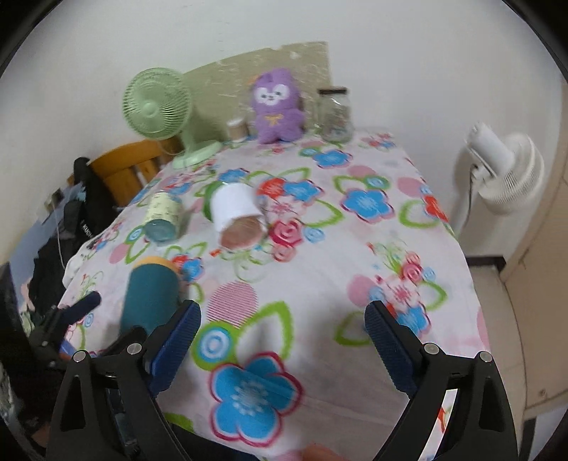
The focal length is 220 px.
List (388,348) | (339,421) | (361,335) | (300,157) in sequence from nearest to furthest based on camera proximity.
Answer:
(388,348), (339,421), (361,335), (300,157)

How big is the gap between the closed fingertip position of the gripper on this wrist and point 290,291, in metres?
0.099

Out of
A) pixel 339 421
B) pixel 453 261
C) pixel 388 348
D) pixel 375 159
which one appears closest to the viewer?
pixel 388 348

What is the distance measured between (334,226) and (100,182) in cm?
113.6

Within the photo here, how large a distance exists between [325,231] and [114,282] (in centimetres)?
34.9

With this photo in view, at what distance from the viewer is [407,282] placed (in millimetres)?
205

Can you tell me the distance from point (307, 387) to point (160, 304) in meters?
0.164

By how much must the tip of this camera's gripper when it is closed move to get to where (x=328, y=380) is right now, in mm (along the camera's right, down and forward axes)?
(38, 80, 26)

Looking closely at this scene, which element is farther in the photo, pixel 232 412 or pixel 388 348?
pixel 232 412

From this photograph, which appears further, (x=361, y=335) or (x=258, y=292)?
(x=258, y=292)

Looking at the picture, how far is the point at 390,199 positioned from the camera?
0.306m

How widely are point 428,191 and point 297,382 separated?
348 millimetres

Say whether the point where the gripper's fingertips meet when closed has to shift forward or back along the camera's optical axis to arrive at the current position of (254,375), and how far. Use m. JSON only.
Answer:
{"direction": "forward", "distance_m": 0.040}

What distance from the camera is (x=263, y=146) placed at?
55.3 cm

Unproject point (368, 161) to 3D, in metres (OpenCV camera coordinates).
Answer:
(0.175, -0.166, 0.401)

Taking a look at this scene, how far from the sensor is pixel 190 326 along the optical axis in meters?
0.098

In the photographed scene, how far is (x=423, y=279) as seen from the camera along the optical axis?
0.201 meters

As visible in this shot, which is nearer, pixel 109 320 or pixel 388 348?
pixel 388 348

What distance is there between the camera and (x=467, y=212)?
66.8 centimetres

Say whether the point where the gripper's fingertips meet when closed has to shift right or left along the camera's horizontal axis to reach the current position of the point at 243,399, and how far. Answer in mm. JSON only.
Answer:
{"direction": "left", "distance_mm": 35}

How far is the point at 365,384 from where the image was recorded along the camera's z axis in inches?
5.73

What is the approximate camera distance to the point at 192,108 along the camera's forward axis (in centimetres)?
59.3

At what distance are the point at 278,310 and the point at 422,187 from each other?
12.38 inches

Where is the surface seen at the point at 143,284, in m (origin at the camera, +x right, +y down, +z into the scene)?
(-0.150, 0.045, 0.201)

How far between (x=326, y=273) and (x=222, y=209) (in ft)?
0.470

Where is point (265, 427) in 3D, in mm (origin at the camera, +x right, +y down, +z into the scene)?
(-14, 152, 132)

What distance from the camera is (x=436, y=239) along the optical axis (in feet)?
0.772
